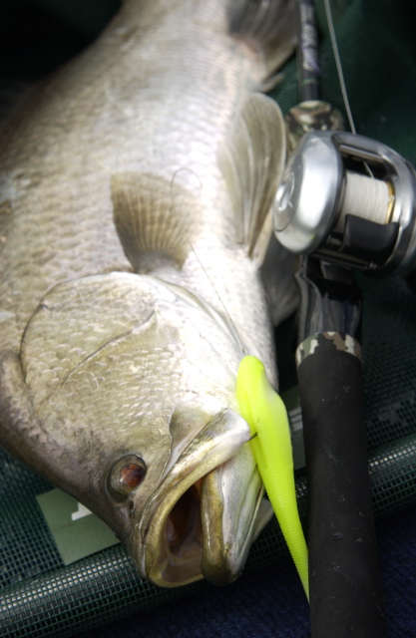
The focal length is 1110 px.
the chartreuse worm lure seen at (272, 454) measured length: 10 cm
